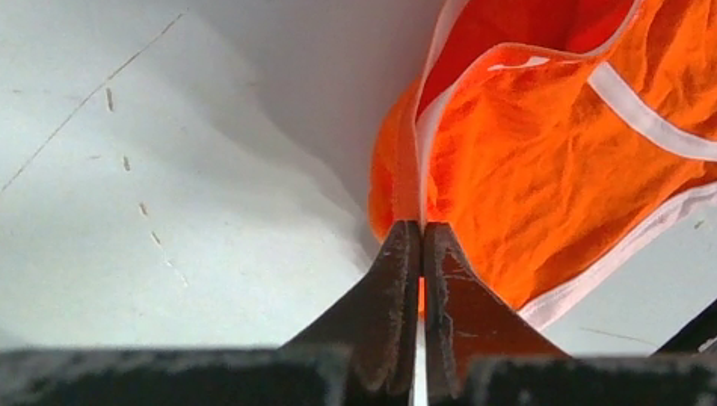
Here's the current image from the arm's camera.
Determine the distance from point [172, 113] to point [350, 5]. In centimetres, please. A rough figure will do. Digits only.
Answer: 6
If I'm looking through this camera, how far away is point [586, 305] in centimetres? A rough figure will do. Digits only.
Answer: 30
Range to point [172, 113] in centimetres? A rough figure will do. Digits only.
Answer: 18
If you measured from the camera, would point [606, 298] or point [293, 289] be closer?
Answer: point [293, 289]
